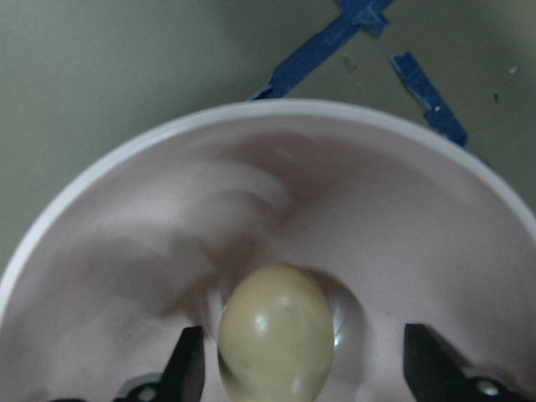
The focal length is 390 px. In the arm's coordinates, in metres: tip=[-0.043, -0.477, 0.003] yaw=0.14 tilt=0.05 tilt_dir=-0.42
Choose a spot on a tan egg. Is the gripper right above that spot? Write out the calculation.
Tan egg: pixel (276, 327)
Spot straight below the gripper: (300, 341)
Offset right in the picture ≈ -0.010 m
Offset up in the picture ≈ 0.022 m
Picture right, in the arm's axes = (cos(yaw), sin(yaw)) = (cos(0.14), sin(0.14)) = (0.990, 0.140)
Picture up, in the arm's axes = (-sin(yaw), cos(yaw)) = (-0.140, 0.990)
Move = offset right * picture right + offset up * picture up = -0.010 * (0.990, 0.140) + 0.022 * (-0.140, 0.990) = (-0.013, 0.020) m
New position = tip + move = (-0.043, -0.477) + (-0.013, 0.020) = (-0.056, -0.457) m
Distance to move = sqrt((-0.013)^2 + 0.020^2) = 0.024 m
Lined up (within 0.02 m)? 0.024 >= 0.02, so no
